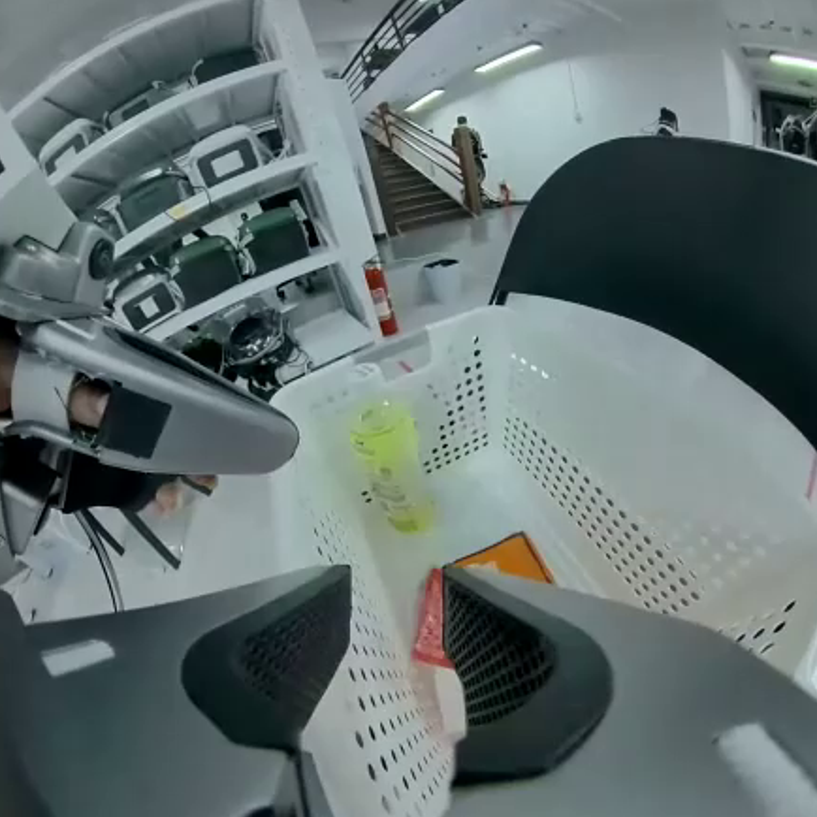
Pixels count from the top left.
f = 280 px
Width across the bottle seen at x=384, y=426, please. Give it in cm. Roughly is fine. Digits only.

5

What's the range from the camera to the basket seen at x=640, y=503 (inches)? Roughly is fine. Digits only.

7

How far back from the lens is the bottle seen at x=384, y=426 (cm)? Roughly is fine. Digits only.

23

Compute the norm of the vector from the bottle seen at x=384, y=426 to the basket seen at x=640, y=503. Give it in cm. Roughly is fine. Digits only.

22

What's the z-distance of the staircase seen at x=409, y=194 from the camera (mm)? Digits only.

3448

